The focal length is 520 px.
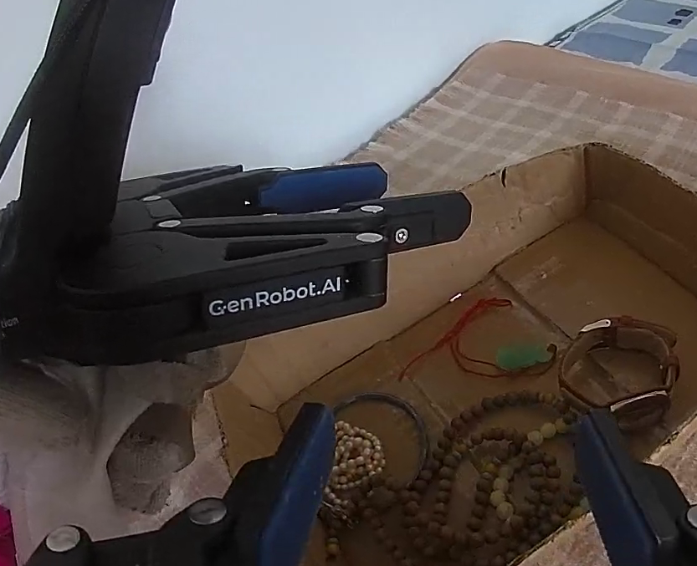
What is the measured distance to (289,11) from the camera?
0.388 meters

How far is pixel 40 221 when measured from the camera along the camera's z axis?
0.106 metres

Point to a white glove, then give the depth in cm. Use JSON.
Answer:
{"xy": [143, 433], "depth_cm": 15.3}

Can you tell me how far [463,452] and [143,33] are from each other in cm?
22.1

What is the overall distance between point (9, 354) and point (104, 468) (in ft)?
0.190

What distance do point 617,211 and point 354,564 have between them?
0.838 feet

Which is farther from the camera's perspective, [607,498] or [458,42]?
[458,42]

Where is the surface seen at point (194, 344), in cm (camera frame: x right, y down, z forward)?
(-3.7, 1.5, 12.0)

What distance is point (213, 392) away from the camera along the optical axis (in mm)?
246

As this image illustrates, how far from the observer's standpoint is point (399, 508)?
229 mm

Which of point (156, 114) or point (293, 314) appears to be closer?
point (293, 314)

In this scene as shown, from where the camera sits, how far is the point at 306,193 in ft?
0.702

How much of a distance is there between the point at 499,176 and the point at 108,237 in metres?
0.228

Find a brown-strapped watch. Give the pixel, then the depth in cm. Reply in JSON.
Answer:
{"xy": [620, 366], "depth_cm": 23.4}

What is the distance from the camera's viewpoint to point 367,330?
30.0 centimetres

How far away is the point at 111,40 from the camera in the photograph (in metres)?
0.100

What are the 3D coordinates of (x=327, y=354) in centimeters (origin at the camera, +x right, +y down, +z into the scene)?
(-1.3, 4.2, 29.8)

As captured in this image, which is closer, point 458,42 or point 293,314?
point 293,314

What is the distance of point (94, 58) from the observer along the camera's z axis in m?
0.100
